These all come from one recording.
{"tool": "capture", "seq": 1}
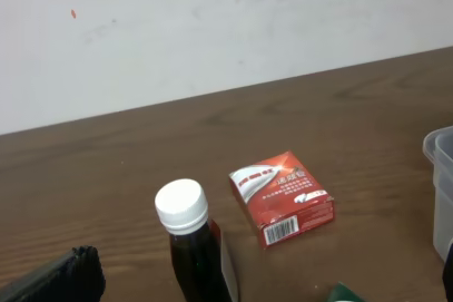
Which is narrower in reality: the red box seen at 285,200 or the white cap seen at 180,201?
white cap
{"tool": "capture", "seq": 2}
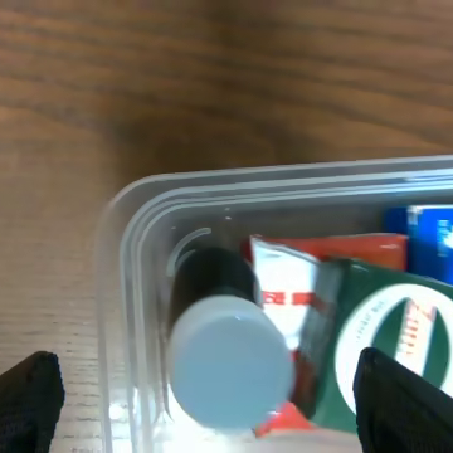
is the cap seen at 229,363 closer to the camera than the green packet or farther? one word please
closer
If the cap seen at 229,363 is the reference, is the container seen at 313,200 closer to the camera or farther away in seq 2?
farther
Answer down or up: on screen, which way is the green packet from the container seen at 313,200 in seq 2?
down
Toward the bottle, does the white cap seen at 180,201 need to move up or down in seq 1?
down
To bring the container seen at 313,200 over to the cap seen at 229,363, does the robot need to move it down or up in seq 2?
down
